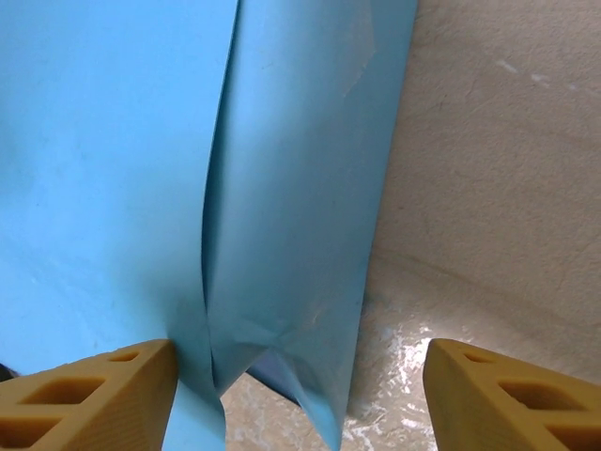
measured depth of the table near (399, 363)	12.9 cm.
distance from the table near (399, 363) to the point at (382, 256)	3.8 cm.
the point at (187, 97) z distance from camera	6.9 cm.
camera distance the point at (38, 140) minus the point at (254, 123)	3.5 cm.
closer to camera (the point at (157, 33) vs the point at (382, 256))	The point at (157, 33).
